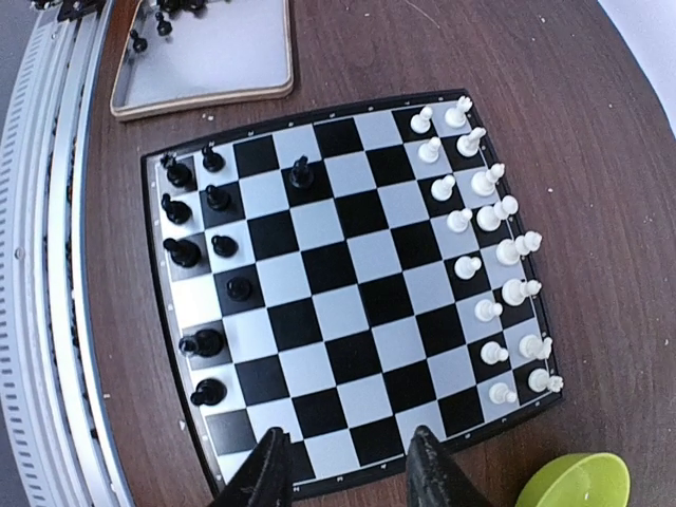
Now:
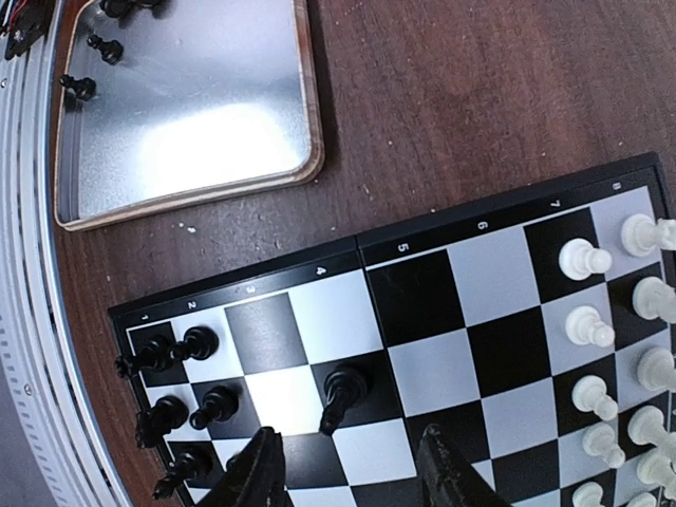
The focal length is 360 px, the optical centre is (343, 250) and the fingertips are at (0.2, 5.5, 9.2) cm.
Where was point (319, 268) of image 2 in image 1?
[290, 122]
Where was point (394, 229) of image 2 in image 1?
[327, 108]
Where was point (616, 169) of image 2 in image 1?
[440, 93]
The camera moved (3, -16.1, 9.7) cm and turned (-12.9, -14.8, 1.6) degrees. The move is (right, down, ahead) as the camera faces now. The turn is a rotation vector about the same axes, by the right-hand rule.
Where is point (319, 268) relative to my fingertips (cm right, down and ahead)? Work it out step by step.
In image 1: (290, 122)
Lens distortion: small
With the camera's turn undone = (290, 122) rotated by (12.9, 14.8, -1.6) degrees = (378, 22)
Parallax in y = 22 - 268 = -246 px
Pixels from centre = 22 - 250 = -228 px
Depth = (focal length · move down - pixels from centre · move ahead) / parallax = (360 · (-16.1) - (-228) · 9.7) / (-246) = (-5796 - (-2211.6)) / (-246) = -3584.4 / (-246) = 14.6 cm
Right of the camera = (x - centre x) · depth / focal length = (319 - 343) · 14.6 / 360 = -1.0 cm
Down from the camera = (y - centre y) · depth / focal length = (268 - 250) · 14.6 / 360 = 0.7 cm
Offset = (right, down, depth) - fingertips = (-1.0, 0.7, 14.6) - (0.2, 5.5, 9.2) = (-1.2, -4.8, 5.4) cm
Between the fingers? no
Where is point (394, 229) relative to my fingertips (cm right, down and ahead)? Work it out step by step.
In image 1: (327, 108)
Lens distortion: small
With the camera's turn undone = (327, 108) rotated by (12.9, 14.8, -1.6) degrees = (420, -3)
Parallax in y = -3 - 229 = -232 px
Pixels from centre = -3 - 250 = -253 px
Depth = (focal length · move down - pixels from centre · move ahead) / parallax = (360 · (-16.1) - (-253) · 9.7) / (-232) = (-5796 - (-2454.1)) / (-232) = -3341.9 / (-232) = 14.4 cm
Right of the camera = (x - centre x) · depth / focal length = (394 - 343) · 14.4 / 360 = 2.0 cm
Down from the camera = (y - centre y) · depth / focal length = (229 - 250) · 14.4 / 360 = -0.8 cm
Offset = (right, down, depth) - fingertips = (2.0, -0.8, 14.4) - (0.2, 5.5, 9.2) = (1.8, -6.3, 5.2) cm
Between the fingers? no
